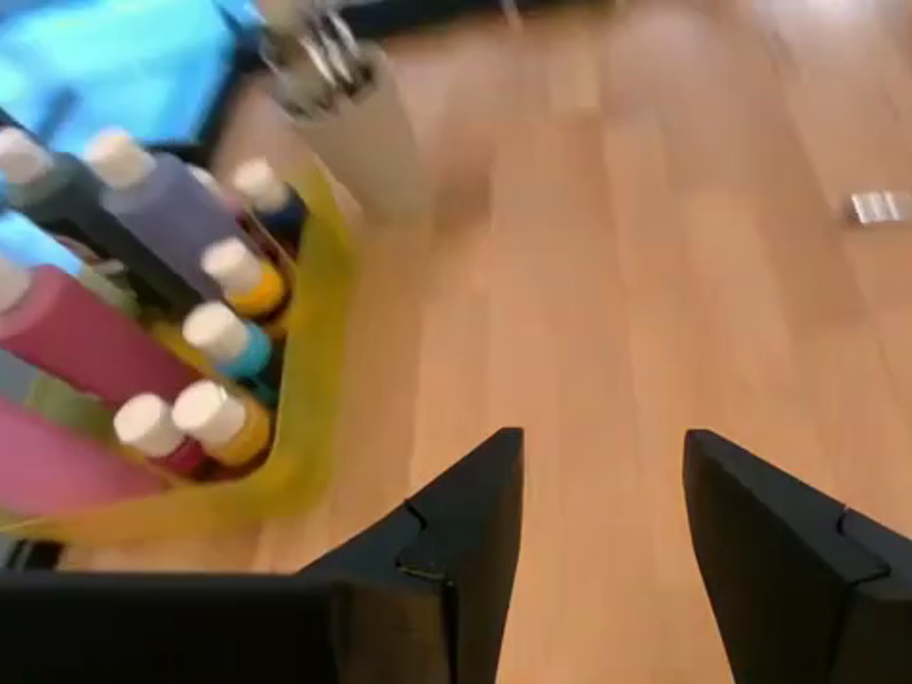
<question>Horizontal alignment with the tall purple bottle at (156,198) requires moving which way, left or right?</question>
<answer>Left</answer>
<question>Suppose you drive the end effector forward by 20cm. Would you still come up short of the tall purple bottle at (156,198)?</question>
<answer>Yes</answer>
